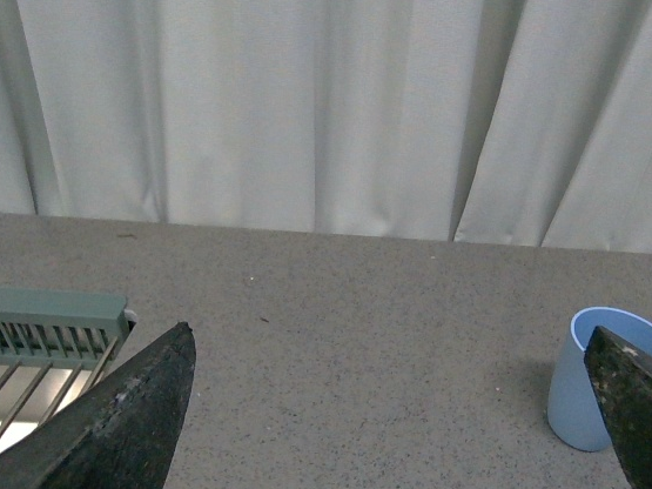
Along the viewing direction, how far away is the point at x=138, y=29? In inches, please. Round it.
Approx. 22 inches.

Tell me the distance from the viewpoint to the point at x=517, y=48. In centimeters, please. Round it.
Approx. 50 centimeters.

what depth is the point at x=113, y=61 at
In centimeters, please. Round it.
Approx. 57 centimeters.

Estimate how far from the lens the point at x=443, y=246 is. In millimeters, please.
Approx. 646 millimeters.

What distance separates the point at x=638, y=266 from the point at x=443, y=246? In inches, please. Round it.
Approx. 11 inches.

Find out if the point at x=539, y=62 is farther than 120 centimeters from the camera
No.

